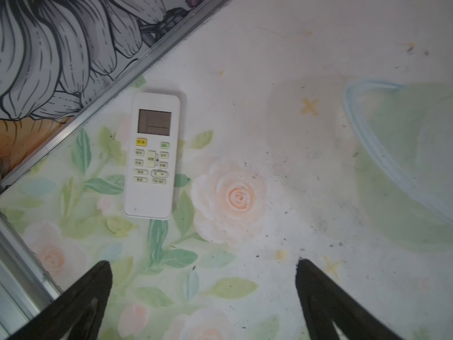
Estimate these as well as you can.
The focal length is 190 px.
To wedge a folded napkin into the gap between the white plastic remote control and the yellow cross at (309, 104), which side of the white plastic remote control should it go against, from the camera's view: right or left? right
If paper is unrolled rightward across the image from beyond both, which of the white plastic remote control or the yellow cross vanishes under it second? the yellow cross
